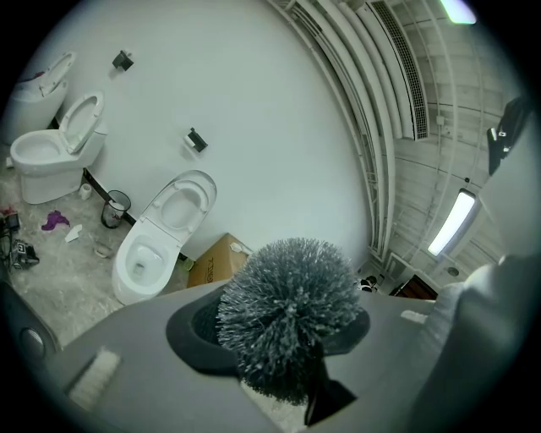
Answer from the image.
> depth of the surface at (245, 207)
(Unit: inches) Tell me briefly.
Looking through the camera, the surface at (245, 207) is about 48.6 in away.
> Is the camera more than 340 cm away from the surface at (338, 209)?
no
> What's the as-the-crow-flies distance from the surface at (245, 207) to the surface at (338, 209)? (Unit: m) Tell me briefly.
distance from the surface at (245, 207) to the surface at (338, 209) is roughly 1.345 m
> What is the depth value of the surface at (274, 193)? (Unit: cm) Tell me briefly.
From the lens, the surface at (274, 193) is about 128.1 cm away.
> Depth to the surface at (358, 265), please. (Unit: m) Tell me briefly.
The depth of the surface at (358, 265) is 3.139 m.
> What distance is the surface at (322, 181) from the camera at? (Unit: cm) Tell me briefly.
The estimated depth of the surface at (322, 181) from the camera is 143.8 cm.
